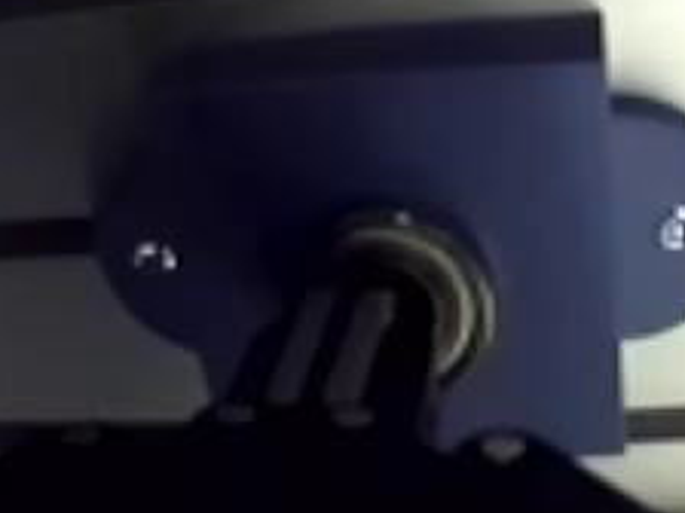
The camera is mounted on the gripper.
Tell me: the spot at pixel (564, 90) or the spot at pixel (631, 300), which is nearer the camera? Answer: the spot at pixel (564, 90)
Find the depth of the spot at pixel (224, 148). Answer: 189 millimetres
What's the 3D distance the spot at pixel (188, 178) to the spot at pixel (631, 300)? Answer: 79 millimetres
How far is the spot at pixel (188, 178) from me, looking through this camera? Answer: 194 millimetres
